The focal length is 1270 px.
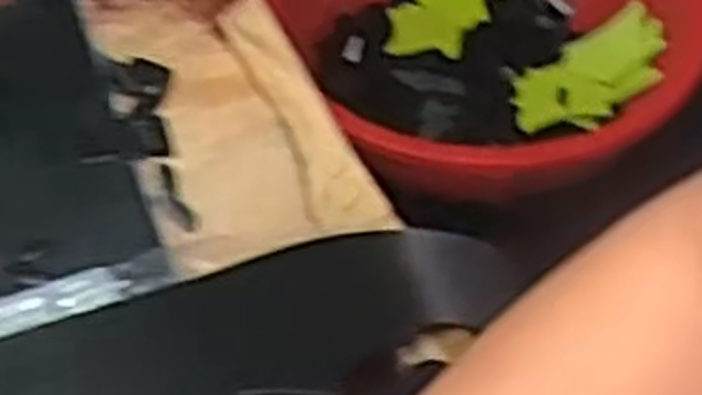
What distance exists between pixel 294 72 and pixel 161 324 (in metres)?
0.209

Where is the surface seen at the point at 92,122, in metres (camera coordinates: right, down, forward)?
(-0.139, -0.040, 0.672)

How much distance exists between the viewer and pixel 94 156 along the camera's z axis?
655 millimetres

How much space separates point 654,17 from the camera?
4.044 feet

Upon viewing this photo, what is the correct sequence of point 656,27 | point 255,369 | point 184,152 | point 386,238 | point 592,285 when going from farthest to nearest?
point 656,27 → point 184,152 → point 386,238 → point 255,369 → point 592,285

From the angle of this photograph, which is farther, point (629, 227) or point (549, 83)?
point (549, 83)

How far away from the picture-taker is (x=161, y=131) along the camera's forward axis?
2.216 feet

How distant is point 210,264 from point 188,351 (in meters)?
0.048

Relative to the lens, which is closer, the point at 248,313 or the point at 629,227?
the point at 629,227

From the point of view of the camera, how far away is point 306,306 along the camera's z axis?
0.557 meters

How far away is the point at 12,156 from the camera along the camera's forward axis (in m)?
0.654

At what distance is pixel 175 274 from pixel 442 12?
0.822 m

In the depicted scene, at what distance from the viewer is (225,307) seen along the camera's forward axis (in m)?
0.548

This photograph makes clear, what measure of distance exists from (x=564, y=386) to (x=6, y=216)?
32.5 cm

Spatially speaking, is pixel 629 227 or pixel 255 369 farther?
pixel 255 369

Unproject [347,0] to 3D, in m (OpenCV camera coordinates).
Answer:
(-0.004, -0.207, 1.333)

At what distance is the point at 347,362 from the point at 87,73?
0.831 ft

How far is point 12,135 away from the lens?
2.181 ft

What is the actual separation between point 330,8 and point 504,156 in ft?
1.156

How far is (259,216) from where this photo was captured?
25.11 inches

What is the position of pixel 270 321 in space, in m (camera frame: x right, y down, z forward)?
(-0.035, 0.053, 0.546)

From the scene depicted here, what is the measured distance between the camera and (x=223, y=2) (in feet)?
2.424

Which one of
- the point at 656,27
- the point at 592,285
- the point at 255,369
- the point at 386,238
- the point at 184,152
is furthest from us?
the point at 656,27
